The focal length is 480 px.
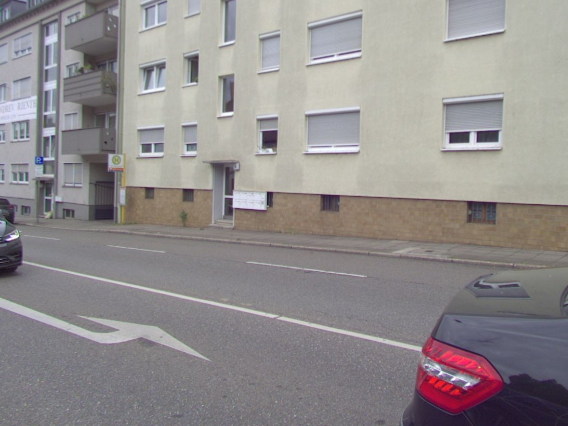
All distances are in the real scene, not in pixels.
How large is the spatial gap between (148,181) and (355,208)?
1136 cm

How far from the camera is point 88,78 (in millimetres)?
23947

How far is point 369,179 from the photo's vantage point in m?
14.4

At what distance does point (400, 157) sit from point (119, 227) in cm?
1431

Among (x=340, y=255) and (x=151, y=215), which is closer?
(x=340, y=255)

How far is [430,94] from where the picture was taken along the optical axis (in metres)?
13.0

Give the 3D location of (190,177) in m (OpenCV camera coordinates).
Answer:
(-3.90, -1.46, 20.28)

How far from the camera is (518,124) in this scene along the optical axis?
1151cm

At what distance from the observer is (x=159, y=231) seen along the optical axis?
65.1 feet

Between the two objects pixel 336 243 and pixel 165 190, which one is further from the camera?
pixel 165 190

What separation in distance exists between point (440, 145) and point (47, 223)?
22.5 metres

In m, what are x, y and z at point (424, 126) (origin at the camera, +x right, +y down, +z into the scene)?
(3.94, -2.36, 13.15)

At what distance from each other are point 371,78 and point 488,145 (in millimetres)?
4072

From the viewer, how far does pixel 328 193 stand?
15459 millimetres

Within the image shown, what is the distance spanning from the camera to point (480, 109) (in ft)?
40.1

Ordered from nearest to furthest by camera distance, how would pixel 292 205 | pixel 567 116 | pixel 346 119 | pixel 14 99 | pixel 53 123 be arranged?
pixel 567 116 → pixel 346 119 → pixel 292 205 → pixel 53 123 → pixel 14 99

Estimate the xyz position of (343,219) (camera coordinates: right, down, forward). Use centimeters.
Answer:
(191, 20, 1519)

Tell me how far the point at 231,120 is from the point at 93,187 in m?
11.6

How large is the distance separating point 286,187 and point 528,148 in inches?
312

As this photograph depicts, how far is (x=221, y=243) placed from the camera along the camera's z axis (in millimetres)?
15634

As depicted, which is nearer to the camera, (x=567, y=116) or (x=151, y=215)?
(x=567, y=116)

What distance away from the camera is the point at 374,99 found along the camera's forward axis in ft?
46.6

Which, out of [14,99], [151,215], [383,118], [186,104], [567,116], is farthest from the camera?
[14,99]
